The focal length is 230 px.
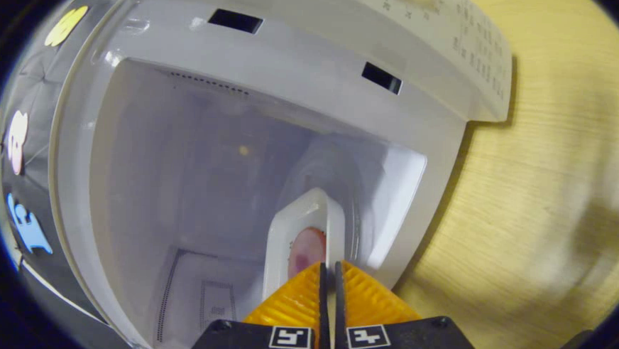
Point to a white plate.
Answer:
(295, 229)

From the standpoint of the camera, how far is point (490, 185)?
0.116 m

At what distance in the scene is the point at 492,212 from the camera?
10.9 cm

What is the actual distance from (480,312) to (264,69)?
197mm

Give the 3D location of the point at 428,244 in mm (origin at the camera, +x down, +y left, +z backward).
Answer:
(61, -89, -149)

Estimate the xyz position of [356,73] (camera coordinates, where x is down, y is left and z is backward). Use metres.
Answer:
(-0.055, -0.022, -0.098)

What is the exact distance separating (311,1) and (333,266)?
0.502ft

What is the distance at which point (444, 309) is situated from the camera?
113 mm

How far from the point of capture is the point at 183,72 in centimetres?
8.4

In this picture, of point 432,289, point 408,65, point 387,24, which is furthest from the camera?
point 432,289

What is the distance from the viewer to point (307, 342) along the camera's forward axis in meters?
0.054

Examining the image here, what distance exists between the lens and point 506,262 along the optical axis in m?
0.088

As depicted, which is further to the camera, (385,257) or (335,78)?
(385,257)

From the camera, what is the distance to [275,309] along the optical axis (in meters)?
0.083

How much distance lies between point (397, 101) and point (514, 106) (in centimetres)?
9.6

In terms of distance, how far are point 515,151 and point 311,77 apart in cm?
13.5

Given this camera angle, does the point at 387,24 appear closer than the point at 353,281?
Yes

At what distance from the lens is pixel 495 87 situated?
0.296 ft
